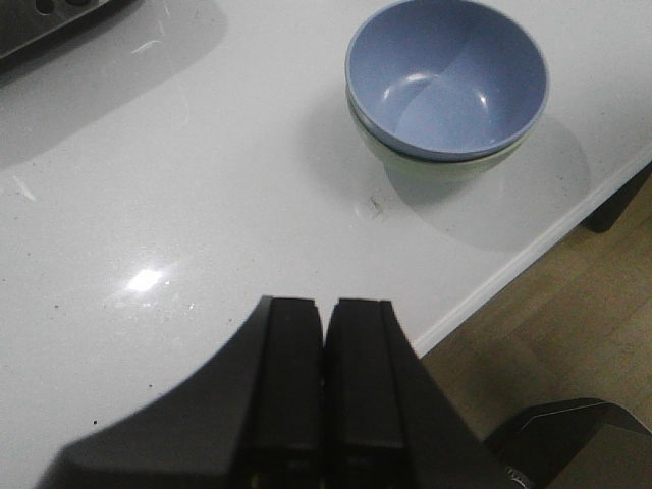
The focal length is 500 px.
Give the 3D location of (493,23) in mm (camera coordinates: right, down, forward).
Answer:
(119, -141, 360)

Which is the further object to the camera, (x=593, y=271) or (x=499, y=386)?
(x=593, y=271)

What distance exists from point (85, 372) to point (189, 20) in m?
0.334

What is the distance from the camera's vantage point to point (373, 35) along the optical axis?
0.358 meters

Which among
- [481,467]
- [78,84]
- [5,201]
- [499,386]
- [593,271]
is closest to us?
[481,467]

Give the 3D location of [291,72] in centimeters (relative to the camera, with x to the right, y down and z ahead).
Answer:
(-3.1, -13.2, 44.3)

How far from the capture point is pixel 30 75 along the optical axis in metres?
0.466

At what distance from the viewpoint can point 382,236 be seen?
35.6 centimetres

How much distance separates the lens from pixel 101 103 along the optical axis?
442mm

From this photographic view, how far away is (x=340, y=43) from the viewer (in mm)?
455

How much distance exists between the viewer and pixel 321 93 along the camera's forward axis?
428mm

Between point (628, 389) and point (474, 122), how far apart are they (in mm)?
926

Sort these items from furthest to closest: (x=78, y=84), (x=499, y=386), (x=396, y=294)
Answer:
(x=499, y=386), (x=78, y=84), (x=396, y=294)

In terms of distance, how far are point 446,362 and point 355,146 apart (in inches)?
32.04

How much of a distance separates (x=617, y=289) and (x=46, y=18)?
3.873 feet

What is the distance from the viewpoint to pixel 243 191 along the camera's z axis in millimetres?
386

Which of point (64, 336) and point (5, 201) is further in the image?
point (5, 201)

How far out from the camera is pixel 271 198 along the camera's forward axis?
15.00 inches

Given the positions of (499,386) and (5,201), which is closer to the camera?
(5,201)

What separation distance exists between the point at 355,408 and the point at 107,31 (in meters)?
0.511

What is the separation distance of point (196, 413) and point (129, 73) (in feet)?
1.471

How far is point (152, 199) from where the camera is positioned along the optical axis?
1.277ft

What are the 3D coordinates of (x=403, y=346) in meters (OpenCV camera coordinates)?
(0.015, 0.024, 0.097)
